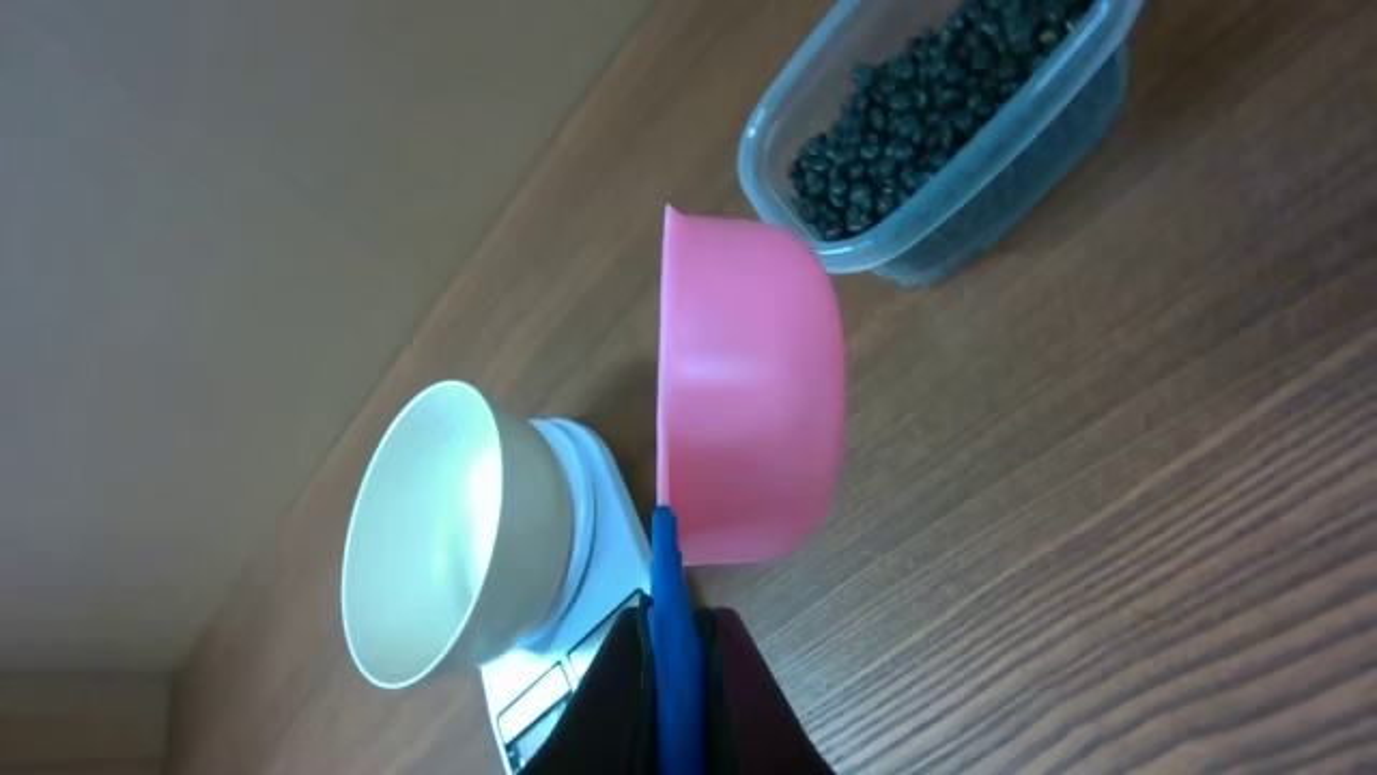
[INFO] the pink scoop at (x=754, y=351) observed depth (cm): 12.2
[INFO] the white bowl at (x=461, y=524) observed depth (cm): 45.1
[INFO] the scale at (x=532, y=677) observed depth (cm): 40.1
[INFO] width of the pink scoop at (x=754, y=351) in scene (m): 0.033
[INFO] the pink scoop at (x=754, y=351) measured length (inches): 2.6
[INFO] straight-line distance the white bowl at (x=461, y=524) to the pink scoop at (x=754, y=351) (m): 0.376
